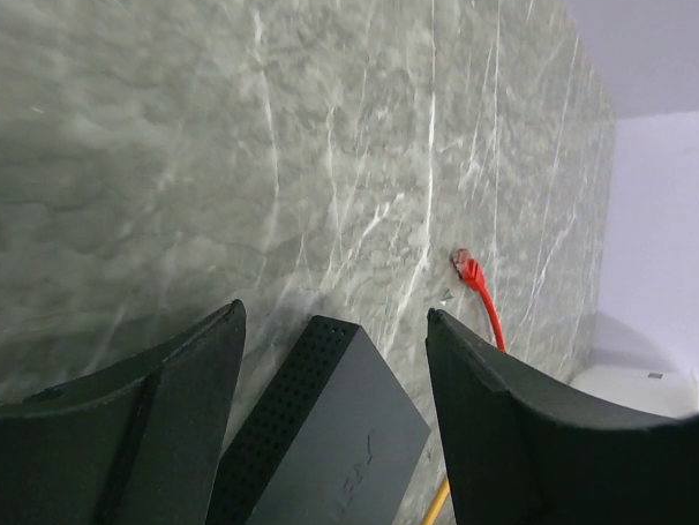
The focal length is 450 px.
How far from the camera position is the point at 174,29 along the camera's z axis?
13.6 centimetres

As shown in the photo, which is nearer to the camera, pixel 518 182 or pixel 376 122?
pixel 376 122

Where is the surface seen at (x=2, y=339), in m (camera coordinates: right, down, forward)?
(-0.085, 0.019, 0.110)

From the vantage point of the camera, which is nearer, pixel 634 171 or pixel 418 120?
pixel 418 120

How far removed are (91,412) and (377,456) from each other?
16.1 cm

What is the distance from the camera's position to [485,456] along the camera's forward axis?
8.7 centimetres

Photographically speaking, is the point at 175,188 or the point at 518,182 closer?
the point at 175,188

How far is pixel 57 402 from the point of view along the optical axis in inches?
2.79

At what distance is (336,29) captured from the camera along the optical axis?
0.629ft

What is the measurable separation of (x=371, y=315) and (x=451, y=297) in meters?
0.092

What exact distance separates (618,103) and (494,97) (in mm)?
516

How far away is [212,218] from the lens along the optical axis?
0.153 meters

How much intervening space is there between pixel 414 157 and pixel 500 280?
0.172m

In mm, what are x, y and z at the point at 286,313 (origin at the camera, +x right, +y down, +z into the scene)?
(-26, 21, 185)

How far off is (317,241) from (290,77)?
67mm

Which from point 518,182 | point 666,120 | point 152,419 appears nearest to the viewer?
point 152,419

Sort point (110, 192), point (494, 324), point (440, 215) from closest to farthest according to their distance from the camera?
1. point (110, 192)
2. point (440, 215)
3. point (494, 324)

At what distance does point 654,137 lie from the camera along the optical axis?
2.474ft

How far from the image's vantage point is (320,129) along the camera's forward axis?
0.190 m

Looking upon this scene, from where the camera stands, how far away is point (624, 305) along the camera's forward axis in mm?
772

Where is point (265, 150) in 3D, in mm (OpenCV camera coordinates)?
(-31, -42, 169)

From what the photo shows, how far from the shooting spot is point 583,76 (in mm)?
536

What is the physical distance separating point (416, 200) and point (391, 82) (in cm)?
6.6
